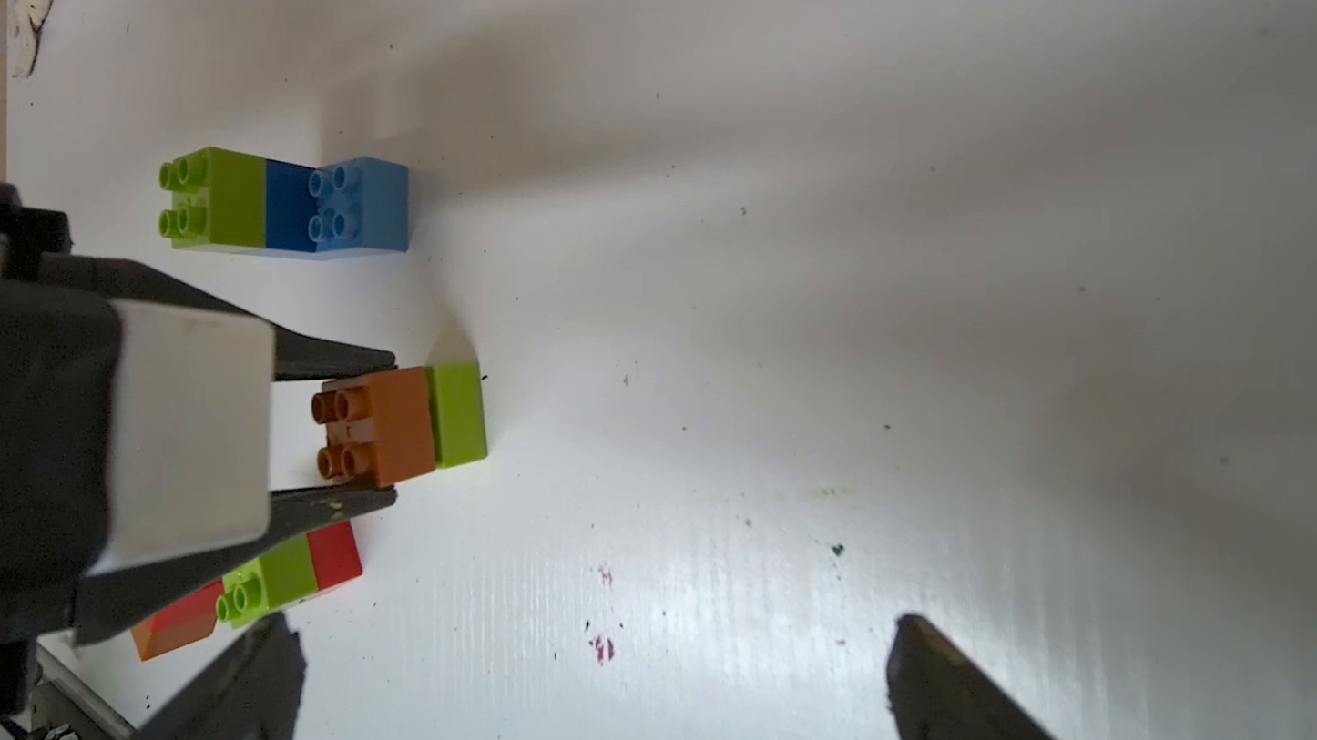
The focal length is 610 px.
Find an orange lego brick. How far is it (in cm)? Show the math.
Pixel: (373, 414)
Edge pixels: (326, 435), (431, 423)
Size in the image = sqrt((431 - 326)^2 + (435 - 423)^2) = 106 px
Actual size ≈ 3.3 cm
Depth = focal length * actual size / size in the image = 610 * 3.3 / 106 = 19.0 cm
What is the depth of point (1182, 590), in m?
0.11
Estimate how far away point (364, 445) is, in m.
0.19
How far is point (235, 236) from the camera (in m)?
0.22
